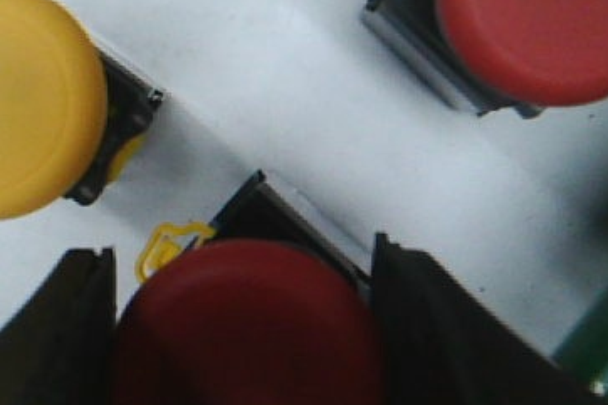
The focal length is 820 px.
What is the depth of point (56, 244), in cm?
20.4
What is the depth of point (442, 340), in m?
0.094
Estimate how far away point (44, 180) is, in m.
0.129
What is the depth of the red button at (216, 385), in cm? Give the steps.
Physical size ≈ 3.6 cm
Endpoints: (113, 385), (382, 385)
Size in the image = 382 − 113 = 269 px
Distance = focal length × physical size ÷ size in the image = 820 × 3.6 ÷ 269 = 11.0 cm
